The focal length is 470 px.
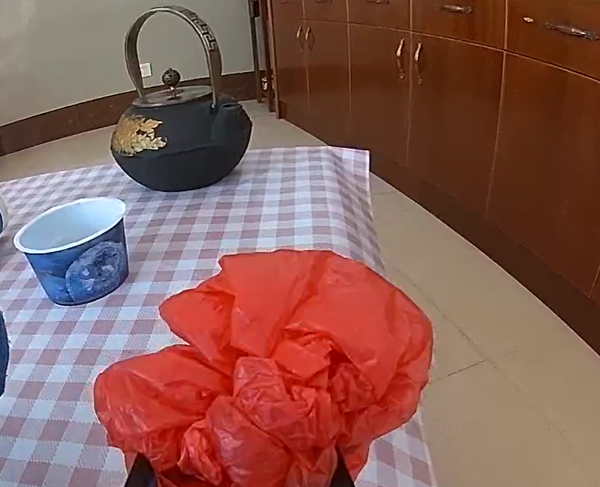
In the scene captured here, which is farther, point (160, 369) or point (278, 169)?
point (278, 169)

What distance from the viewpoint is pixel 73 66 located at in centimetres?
235.8

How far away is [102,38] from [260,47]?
912 mm

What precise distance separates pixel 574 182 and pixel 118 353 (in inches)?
37.98

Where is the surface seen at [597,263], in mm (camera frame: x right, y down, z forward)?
(640, 10, 857)

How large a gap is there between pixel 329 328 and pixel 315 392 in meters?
0.014

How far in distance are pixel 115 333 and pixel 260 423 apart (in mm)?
215

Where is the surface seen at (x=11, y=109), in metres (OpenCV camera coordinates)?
(-1.640, -0.878, 2.305)

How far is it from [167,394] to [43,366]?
20.2 centimetres

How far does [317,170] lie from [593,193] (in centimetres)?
68.9

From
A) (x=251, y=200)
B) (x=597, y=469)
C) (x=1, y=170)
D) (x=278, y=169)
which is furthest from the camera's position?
(x=1, y=170)

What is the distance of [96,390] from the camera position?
0.340ft

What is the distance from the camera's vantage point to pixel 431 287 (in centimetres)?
110.3

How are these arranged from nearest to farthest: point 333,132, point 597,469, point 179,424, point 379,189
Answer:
point 179,424, point 597,469, point 379,189, point 333,132

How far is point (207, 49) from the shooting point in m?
0.394

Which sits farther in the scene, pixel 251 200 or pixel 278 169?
pixel 278 169

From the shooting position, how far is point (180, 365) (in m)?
0.102

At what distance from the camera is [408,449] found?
8.74 inches

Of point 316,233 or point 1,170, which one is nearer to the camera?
point 316,233

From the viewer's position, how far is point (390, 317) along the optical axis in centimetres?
10.7

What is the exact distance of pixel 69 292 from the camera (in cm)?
29.5

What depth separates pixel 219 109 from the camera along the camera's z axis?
17.19 inches

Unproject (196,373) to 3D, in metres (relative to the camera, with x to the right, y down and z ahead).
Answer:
(-0.023, 0.029, 0.100)
